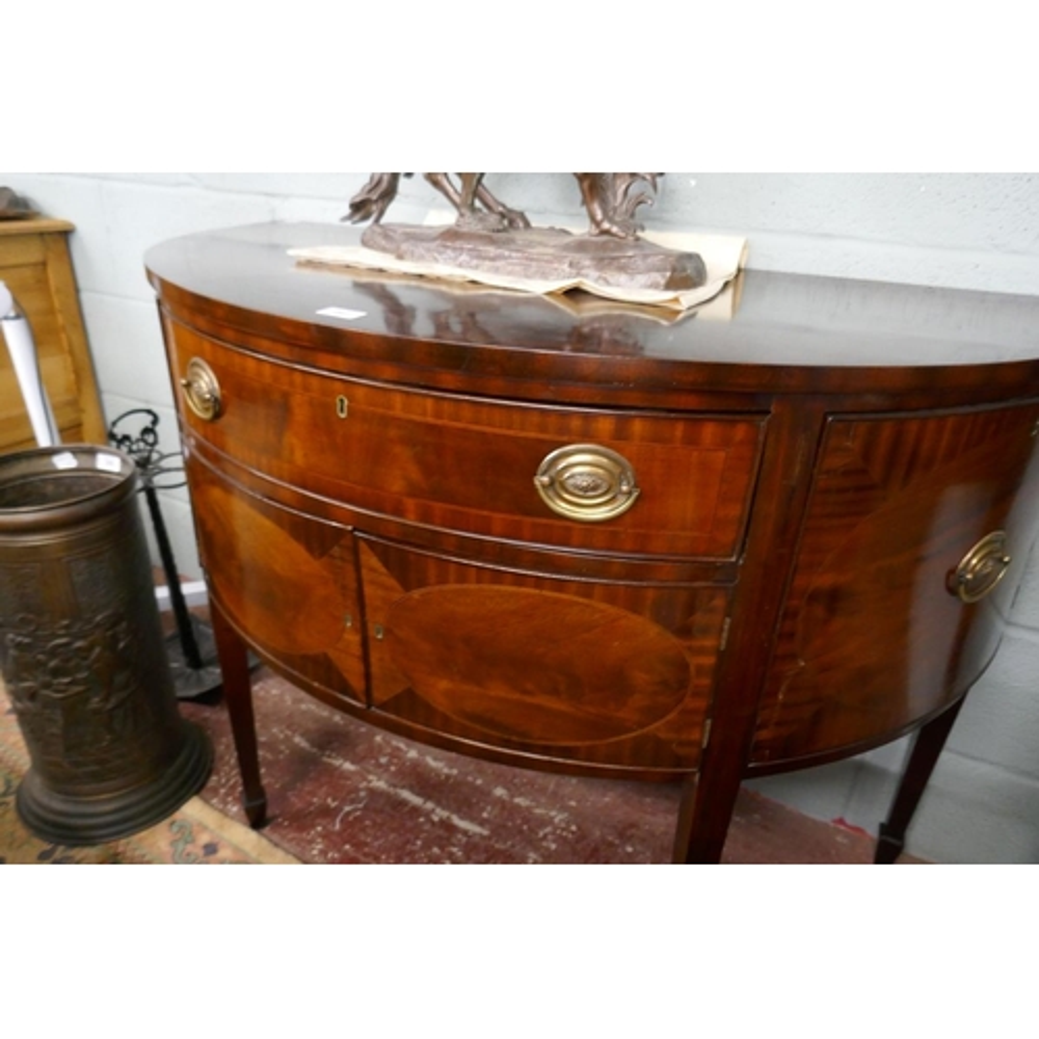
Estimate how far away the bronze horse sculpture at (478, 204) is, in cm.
94.5
